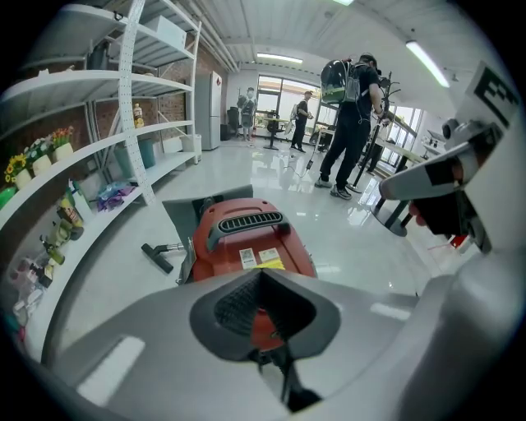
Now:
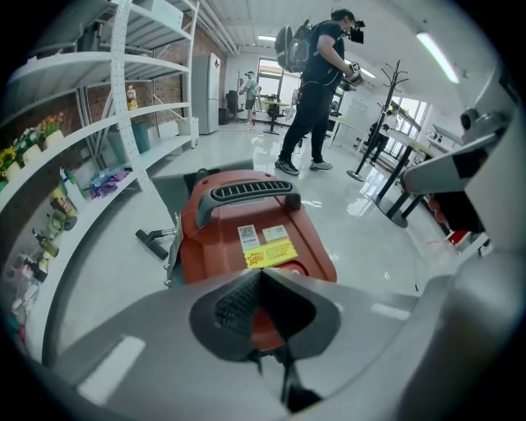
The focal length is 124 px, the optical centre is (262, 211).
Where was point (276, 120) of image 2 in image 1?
[275, 135]
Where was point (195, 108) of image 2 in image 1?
[198, 125]
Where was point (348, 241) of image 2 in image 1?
[346, 253]
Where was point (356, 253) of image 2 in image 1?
[354, 265]
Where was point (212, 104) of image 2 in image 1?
[214, 121]
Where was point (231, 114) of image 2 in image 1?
[232, 130]
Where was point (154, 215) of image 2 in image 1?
[159, 229]
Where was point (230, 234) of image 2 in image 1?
[233, 256]
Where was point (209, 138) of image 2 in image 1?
[212, 154]
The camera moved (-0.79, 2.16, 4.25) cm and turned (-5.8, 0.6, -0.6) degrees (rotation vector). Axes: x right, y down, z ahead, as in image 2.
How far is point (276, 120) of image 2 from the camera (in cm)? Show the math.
In image 1: (275, 135)
Lens distortion: too large to triangulate
Depth ≈ 415.5 cm
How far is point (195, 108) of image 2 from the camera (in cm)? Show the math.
In image 1: (198, 125)
Lens distortion: too large to triangulate
Depth ≈ 165.6 cm
